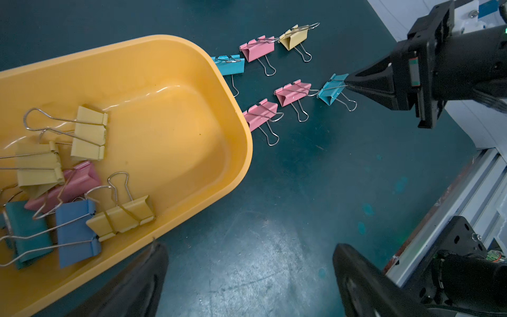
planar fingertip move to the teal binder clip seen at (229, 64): 2.9 centimetres to the left / 8.0 centimetres up.
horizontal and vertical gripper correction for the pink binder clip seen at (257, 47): 1.1 centimetres to the right / 10.0 centimetres up.
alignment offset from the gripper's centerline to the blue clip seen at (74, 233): 16.0 centimetres to the left / 4.6 centimetres down.
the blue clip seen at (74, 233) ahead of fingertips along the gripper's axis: 5.1 centimetres.
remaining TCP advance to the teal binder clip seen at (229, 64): 21.1 centimetres.
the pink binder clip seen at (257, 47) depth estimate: 26.8 centimetres.
